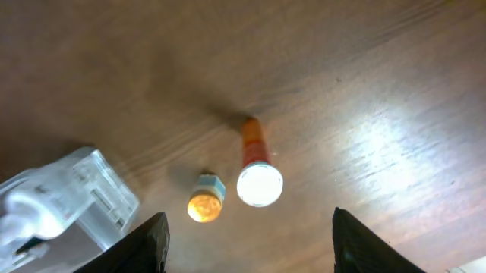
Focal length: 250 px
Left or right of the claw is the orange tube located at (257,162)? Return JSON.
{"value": "right"}
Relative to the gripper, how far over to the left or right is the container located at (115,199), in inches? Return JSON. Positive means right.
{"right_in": -6.0}
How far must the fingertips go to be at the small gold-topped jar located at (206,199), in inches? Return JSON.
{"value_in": 7.9}
